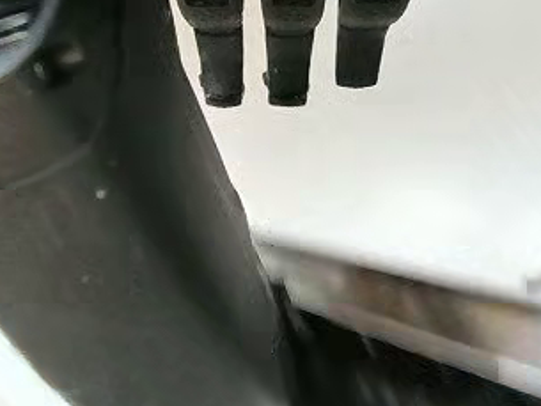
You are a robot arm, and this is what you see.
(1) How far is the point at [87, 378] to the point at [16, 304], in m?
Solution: 0.019 m
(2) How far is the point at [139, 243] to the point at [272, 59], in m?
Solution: 0.101 m
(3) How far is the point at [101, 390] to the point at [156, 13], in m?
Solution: 0.057 m
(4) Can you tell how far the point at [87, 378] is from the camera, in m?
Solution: 0.081 m
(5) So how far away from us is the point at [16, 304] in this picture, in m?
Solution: 0.068 m
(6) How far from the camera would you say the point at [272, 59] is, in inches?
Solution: 6.0 in
